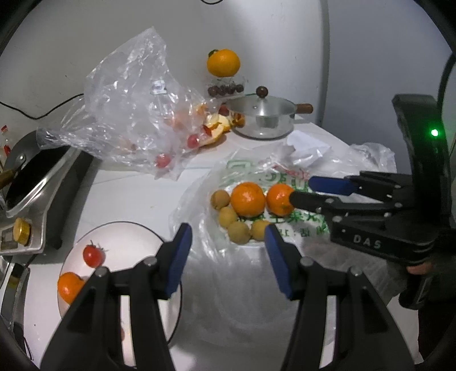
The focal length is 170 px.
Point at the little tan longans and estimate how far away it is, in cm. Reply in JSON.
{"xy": [238, 233], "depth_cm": 18.6}
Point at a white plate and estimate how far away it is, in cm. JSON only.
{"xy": [120, 228], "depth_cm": 18.6}
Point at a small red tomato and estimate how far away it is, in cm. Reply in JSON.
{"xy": [93, 256], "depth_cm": 15.5}
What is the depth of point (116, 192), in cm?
28.1
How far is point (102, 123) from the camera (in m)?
0.230
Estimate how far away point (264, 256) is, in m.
0.182
